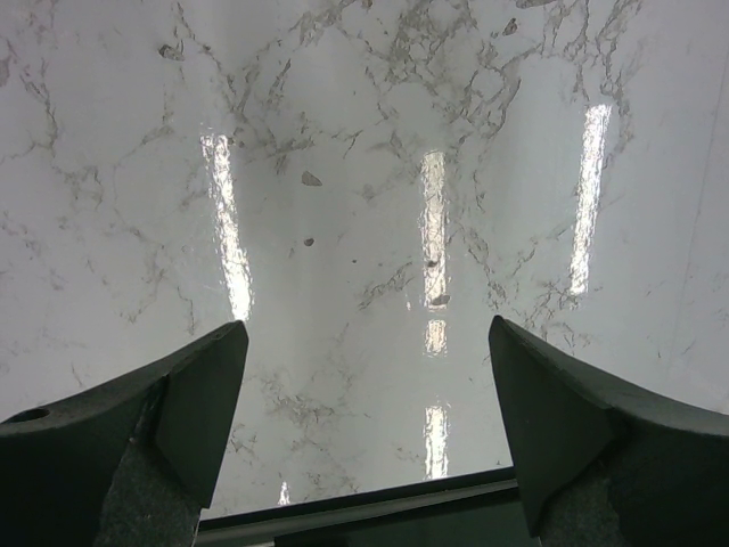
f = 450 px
Between the point at <252, 336> and the point at <3, 373>, what's the distance?
1) 94 mm
2) 134 mm
=> 2
The point at <128, 432> is it farther from camera than the point at <469, 283>?
1) No
2) Yes
=> 1
How far would I have to move to get from the point at <645, 78> to the point at <128, 432> in a straight line?
1) 511 mm
2) 288 mm
=> 2
The point at <645, 78>: more than 500 mm from the lens or not?
1) Yes
2) No
=> 2
What is the depth value of the point at <3, 373>?
1) 144 mm
2) 241 mm
=> 2
